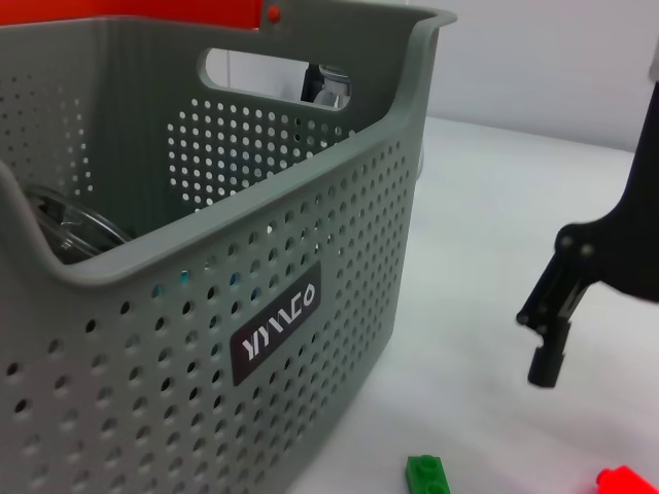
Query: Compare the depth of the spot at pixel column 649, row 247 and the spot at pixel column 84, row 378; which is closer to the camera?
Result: The spot at pixel column 84, row 378.
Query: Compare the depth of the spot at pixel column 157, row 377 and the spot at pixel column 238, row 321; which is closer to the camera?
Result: The spot at pixel column 157, row 377.
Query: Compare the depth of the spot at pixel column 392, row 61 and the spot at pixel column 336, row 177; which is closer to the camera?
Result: The spot at pixel column 336, row 177.
